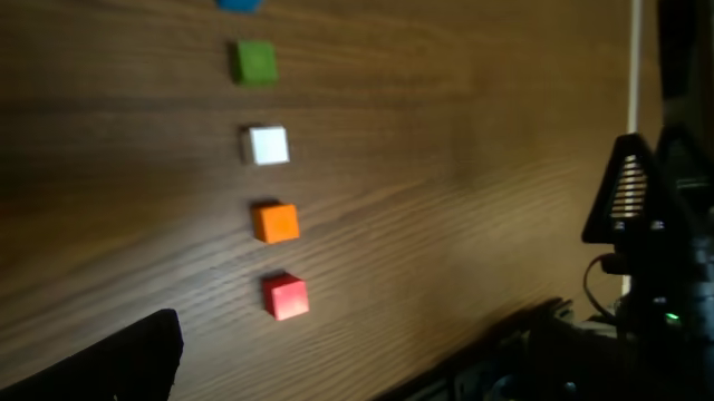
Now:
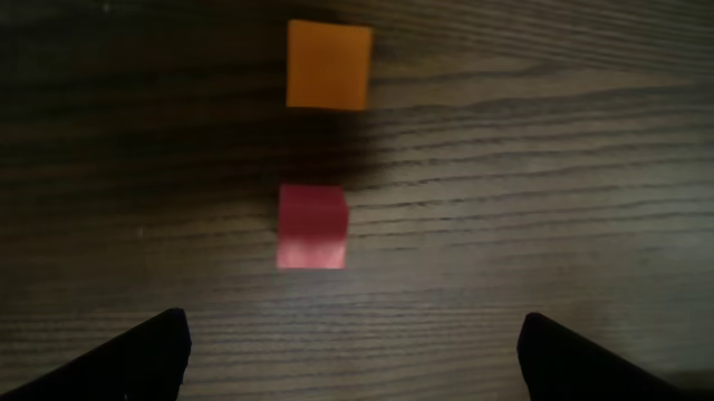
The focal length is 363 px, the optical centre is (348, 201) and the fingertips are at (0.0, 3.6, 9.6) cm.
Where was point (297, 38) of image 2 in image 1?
[268, 217]
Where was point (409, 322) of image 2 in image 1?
[344, 336]
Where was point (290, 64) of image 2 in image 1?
[267, 227]
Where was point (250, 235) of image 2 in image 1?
[251, 315]
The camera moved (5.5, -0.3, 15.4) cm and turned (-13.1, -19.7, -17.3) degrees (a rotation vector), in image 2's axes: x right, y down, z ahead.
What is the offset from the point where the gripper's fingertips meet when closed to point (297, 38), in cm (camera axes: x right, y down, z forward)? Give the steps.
Match in image 1: (268, 217)
Lens distortion: small
With the camera's turn undone = (268, 217) rotated by (13.1, 19.7, 17.3) degrees = (404, 128)
Shift in x = 404 − 297 = 107 px
Pixels from centre = 404 − 348 = 56 px
Depth = (focal length × move right − pixels from centre × move ahead) / shift = (363 × 5.5 − 56 × 15.4) / 107 = (1996.5 − 862.4) / 107 = 1134.1 / 107 = 10.6 cm
Right of the camera = (x − centre x) × depth / focal length = (297 − 348) × 10.6 / 363 = -1.5 cm
Down from the camera = (y − centre y) × depth / focal length = (38 − 201) × 10.6 / 363 = -4.8 cm
Offset = (right, down, depth) − fingertips = (-1.5, -4.8, 10.6) − (0.0, 3.6, 9.6) = (-1.5, -8.4, 1.0) cm
Is that point where the fingertips would close? no
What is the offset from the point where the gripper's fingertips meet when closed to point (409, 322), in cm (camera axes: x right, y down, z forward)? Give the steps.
Match in image 1: (344, 336)
Lens distortion: small
With the camera's turn undone = (344, 336) rotated by (13.1, 19.7, 17.3) degrees = (440, 263)
Shift in y = 263 − 322 = -59 px
Pixels from centre = 263 − 201 = 62 px
Depth = (focal length × move down − pixels from centre × move ahead) / shift = (363 × (-0.3) − 62 × 15.4) / (-59) = (-108.9 − 954.8) / (-59) = -1063.7 / (-59) = 18.0 cm
Right of the camera = (x − centre x) × depth / focal length = (409 − 348) × 18.0 / 363 = 3.0 cm
Down from the camera = (y − centre y) × depth / focal length = (322 − 201) × 18.0 / 363 = 6.0 cm
Offset = (right, down, depth) − fingertips = (3.0, 6.0, 18.0) − (0.0, 3.6, 9.6) = (3.0, 2.4, 8.4) cm
Is that point where the fingertips would close? no
